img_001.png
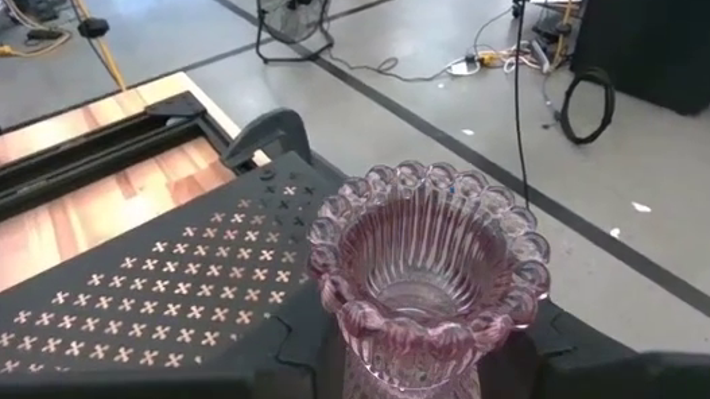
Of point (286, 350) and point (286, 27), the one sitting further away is point (286, 27).
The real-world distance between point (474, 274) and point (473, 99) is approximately 7.1 feet.
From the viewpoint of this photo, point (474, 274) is 0.3 feet away.
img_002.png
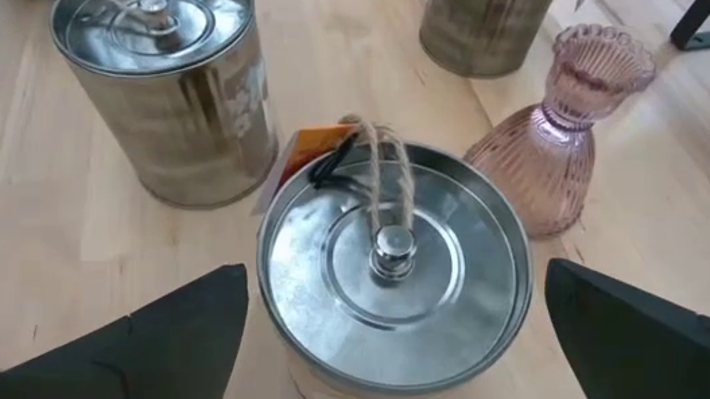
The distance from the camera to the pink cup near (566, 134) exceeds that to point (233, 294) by 0.3 feet.
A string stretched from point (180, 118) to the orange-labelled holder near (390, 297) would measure 0.4 feet.
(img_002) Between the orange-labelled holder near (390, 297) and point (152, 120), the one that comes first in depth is the orange-labelled holder near (390, 297).
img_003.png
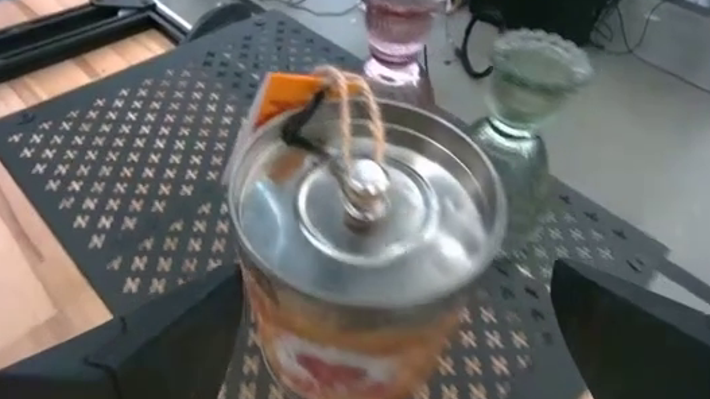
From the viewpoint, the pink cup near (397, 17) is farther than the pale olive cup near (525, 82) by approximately 0.1 feet.
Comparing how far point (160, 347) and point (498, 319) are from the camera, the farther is point (498, 319).
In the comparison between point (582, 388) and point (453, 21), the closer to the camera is point (582, 388).
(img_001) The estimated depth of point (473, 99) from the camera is 6.9 feet.
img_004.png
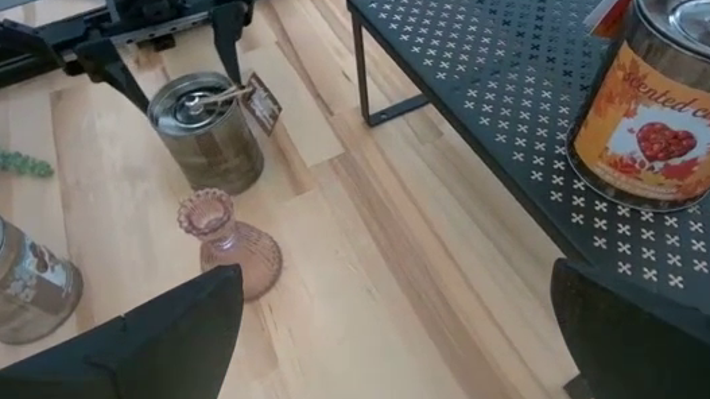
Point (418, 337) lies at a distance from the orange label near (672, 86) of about 0.8 feet.
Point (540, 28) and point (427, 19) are 0.3 feet apart.
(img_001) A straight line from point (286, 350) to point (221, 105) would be 7.7 feet long.
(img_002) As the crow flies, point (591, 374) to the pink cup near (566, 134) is 0.4 feet.
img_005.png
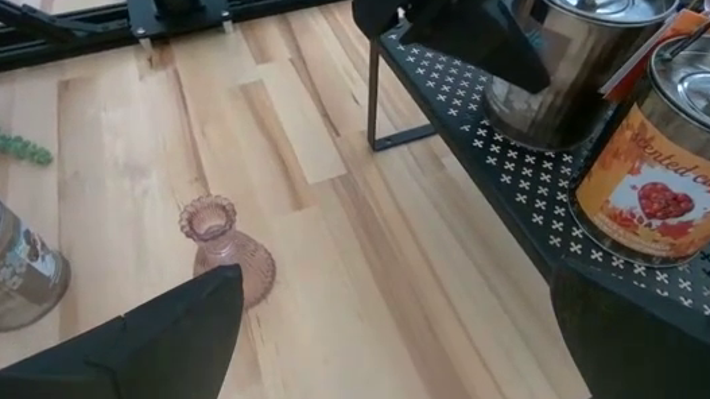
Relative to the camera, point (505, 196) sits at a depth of 0.9 feet.
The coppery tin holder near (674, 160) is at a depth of 0.6 feet.
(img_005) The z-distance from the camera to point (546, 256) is 0.8 feet.
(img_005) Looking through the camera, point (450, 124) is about 1.0 feet away.
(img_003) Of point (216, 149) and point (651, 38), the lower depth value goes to point (216, 149).
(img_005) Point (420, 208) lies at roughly 1.4 feet from the camera.
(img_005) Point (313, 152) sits 1.5 feet from the camera.
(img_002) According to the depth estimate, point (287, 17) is 1.0 feet from the camera.
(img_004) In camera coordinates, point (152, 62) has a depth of 1.8 feet.
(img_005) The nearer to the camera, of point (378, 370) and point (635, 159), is point (635, 159).
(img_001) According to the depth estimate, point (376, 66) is 8.0 feet from the camera.
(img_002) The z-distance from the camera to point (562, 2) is 1.1 feet.
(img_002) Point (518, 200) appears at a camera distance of 0.7 feet.
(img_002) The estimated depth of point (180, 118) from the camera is 0.6 feet.
